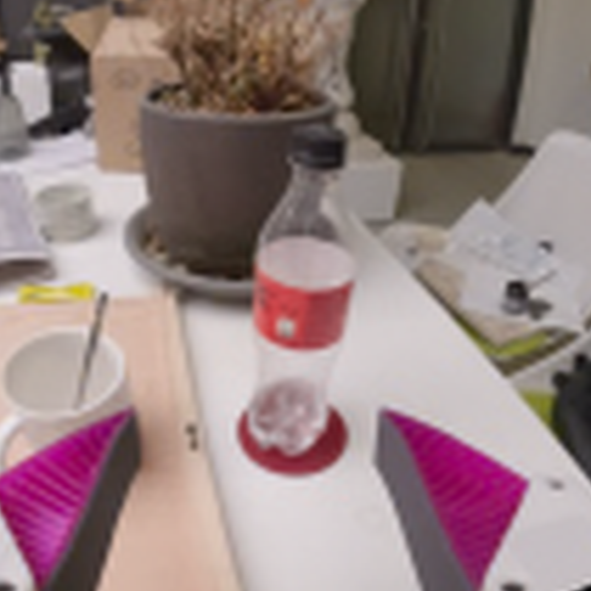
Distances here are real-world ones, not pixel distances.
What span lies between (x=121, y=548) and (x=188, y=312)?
275mm

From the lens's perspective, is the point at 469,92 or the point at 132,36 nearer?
the point at 132,36

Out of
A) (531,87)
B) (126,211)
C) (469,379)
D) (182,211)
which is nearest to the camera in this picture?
(469,379)

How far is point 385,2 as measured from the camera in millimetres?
2615

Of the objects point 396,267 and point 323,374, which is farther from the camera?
point 396,267

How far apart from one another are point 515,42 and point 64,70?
3.224 m

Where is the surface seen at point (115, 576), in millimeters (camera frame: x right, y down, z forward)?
(-112, 188, 266)

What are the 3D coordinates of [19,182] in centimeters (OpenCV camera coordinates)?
(-46.5, -18.0, 72.2)

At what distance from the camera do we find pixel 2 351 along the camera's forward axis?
422mm

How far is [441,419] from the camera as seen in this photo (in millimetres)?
418

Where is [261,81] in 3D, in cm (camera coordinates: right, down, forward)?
(-3.3, -21.8, 47.0)

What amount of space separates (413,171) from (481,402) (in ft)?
9.400

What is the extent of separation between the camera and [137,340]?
467 millimetres

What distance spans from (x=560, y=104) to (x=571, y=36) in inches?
21.75

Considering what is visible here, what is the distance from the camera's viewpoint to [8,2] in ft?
5.730

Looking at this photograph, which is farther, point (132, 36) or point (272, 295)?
point (132, 36)

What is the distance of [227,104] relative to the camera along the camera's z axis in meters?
0.482

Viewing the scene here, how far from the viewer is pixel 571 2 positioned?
2773mm

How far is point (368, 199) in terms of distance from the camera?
2.302m

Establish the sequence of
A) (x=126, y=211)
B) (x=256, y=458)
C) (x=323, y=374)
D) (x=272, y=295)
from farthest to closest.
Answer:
(x=126, y=211), (x=256, y=458), (x=323, y=374), (x=272, y=295)

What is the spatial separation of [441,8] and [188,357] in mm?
3210

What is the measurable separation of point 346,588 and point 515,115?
13.266 ft

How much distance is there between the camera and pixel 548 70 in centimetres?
320.9
